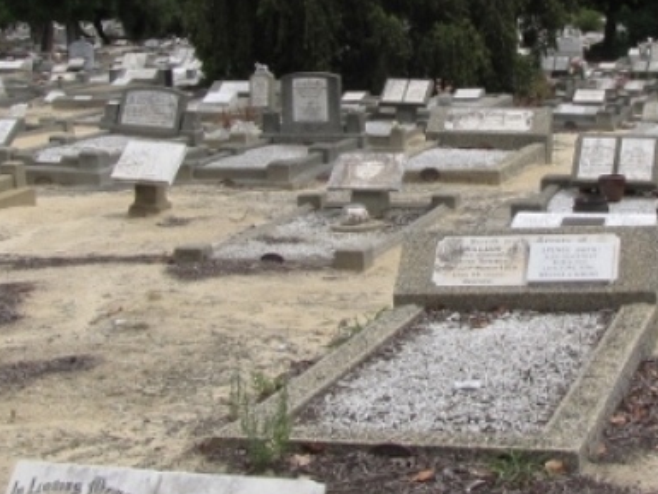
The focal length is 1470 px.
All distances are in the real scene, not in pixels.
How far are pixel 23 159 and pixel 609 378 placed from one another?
46.5 feet

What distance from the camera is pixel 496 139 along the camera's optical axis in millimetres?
21715

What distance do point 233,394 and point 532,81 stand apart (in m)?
24.3

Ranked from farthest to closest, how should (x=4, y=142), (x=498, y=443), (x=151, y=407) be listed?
(x=4, y=142) > (x=151, y=407) > (x=498, y=443)

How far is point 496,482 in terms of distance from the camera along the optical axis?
663 centimetres

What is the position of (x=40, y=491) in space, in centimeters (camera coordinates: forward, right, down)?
(448, -86, 73)

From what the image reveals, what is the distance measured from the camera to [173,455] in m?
7.61

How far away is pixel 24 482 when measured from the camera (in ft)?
14.8

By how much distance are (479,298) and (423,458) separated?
3.10 metres

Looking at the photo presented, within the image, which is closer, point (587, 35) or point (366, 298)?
point (366, 298)

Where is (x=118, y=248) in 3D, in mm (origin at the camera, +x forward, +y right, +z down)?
(14948, -2104, 14)

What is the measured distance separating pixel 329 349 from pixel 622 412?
97.6 inches

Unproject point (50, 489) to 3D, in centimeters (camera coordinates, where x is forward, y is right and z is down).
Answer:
(447, -83, 72)

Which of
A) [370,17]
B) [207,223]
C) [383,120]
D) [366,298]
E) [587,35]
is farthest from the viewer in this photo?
[587,35]

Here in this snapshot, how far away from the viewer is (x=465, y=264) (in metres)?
10.2

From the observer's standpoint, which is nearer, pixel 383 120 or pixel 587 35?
pixel 383 120

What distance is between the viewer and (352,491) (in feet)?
22.0

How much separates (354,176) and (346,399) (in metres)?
8.15

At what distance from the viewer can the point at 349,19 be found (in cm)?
3082

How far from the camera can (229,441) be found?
24.5 feet

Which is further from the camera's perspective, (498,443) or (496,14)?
(496,14)

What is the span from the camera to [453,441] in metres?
7.02

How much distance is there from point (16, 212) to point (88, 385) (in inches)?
348
